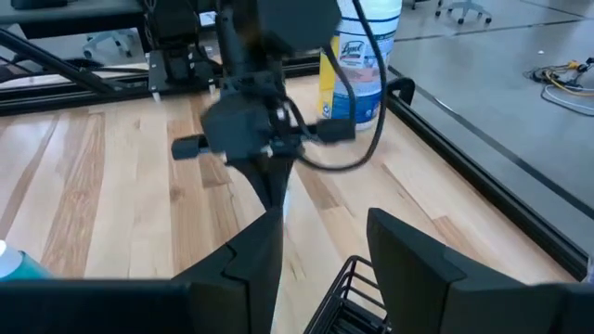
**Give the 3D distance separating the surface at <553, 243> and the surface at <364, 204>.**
The distance is about 0.21 m.

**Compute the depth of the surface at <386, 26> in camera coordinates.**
0.41 m, roughly.

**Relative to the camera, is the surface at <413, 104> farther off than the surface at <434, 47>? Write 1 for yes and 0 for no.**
0

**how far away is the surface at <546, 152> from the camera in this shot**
It's roughly 1.94 m from the lens.

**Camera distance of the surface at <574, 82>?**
Depth: 2.68 m.

